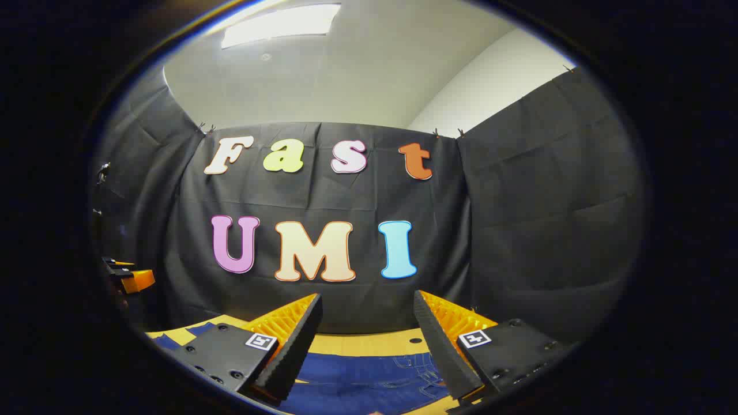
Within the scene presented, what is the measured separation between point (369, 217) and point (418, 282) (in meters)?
0.424

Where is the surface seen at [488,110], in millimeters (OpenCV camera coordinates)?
(849, -826, 928)

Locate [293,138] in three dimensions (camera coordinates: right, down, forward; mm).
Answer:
(-431, -471, 893)

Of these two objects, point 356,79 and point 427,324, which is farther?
point 356,79

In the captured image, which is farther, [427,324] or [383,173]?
[383,173]

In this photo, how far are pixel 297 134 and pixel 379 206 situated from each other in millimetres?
663

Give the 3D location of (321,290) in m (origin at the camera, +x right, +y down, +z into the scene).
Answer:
(-0.208, 0.379, 0.705)

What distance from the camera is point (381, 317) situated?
2.361 feet

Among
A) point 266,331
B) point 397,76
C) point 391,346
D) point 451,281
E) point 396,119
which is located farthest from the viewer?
point 396,119

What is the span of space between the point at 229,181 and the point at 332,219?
0.622 meters

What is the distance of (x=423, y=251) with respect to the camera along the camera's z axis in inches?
32.48

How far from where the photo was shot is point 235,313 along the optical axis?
1.978ft

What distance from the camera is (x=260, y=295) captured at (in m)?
0.652

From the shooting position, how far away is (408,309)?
75.1cm

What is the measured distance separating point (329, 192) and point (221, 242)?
2.045ft

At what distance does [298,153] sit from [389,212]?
58.4cm

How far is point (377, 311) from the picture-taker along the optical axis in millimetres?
722

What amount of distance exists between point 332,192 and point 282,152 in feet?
1.277

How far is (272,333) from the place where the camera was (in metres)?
0.081

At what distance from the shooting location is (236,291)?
63.0 centimetres

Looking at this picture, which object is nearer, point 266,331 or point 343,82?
point 266,331

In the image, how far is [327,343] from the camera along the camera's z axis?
23.36 inches

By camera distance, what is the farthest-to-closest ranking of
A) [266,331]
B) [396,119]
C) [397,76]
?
[396,119], [397,76], [266,331]
